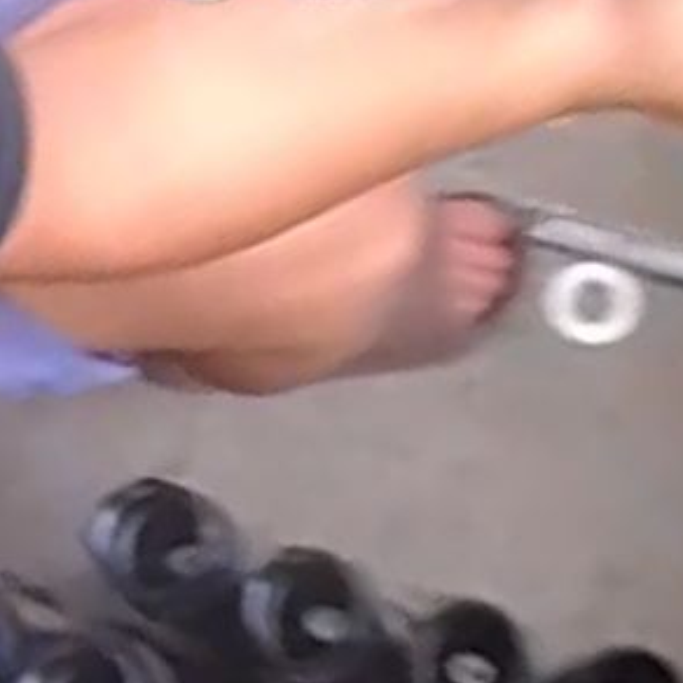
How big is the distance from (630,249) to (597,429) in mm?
132

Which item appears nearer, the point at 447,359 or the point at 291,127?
the point at 291,127

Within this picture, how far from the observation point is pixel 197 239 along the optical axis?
0.61 m

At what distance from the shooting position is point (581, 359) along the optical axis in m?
1.13

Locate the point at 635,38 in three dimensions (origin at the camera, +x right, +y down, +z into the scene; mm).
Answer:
(100, -104, 553)

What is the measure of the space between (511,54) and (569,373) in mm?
591

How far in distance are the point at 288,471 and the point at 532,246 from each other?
0.23m

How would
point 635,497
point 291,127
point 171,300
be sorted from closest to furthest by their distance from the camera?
point 291,127, point 171,300, point 635,497

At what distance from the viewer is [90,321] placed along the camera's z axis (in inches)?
28.75

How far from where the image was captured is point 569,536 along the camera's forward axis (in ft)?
3.71

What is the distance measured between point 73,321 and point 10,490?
408 mm

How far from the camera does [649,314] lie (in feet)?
3.72

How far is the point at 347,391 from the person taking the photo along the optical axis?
1.14m

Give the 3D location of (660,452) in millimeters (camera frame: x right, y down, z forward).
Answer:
(223, 78, 1126)

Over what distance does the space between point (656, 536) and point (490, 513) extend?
0.385 ft

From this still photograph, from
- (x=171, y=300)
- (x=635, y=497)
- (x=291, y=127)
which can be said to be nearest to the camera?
(x=291, y=127)

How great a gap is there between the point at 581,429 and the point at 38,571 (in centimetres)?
37.9

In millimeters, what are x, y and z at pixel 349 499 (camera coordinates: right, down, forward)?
(6, 110, 1141)

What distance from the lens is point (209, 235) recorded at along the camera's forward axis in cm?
61.3

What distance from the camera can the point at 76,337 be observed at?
748 mm

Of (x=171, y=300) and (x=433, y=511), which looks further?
(x=433, y=511)

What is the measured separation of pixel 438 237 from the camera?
1.12 meters
